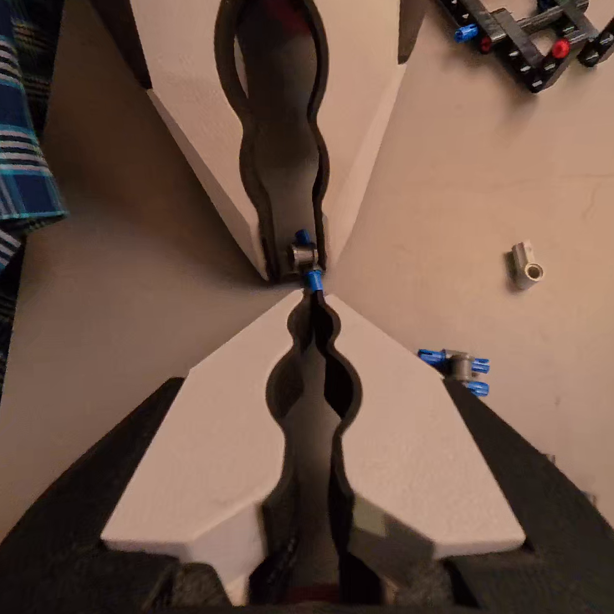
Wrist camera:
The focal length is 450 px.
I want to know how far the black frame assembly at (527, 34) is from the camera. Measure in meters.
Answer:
Approx. 0.190 m
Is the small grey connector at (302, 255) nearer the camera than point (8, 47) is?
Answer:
No
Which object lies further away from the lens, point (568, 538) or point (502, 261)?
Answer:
Point (502, 261)
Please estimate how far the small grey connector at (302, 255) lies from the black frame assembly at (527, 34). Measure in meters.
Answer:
Approx. 0.139 m
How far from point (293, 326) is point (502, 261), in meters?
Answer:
Approx. 0.093 m
